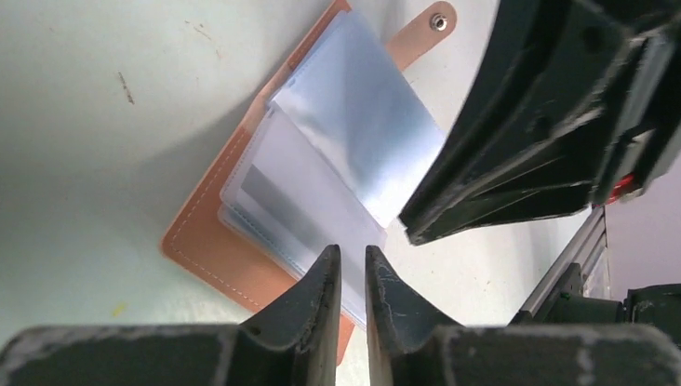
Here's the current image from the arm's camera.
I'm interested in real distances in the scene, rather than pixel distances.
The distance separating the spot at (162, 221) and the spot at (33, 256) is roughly 0.038 m.
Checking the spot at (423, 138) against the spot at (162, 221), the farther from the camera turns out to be the spot at (423, 138).
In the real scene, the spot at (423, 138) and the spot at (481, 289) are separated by 0.157 m, point to point.
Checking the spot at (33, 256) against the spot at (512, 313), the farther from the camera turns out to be the spot at (512, 313).
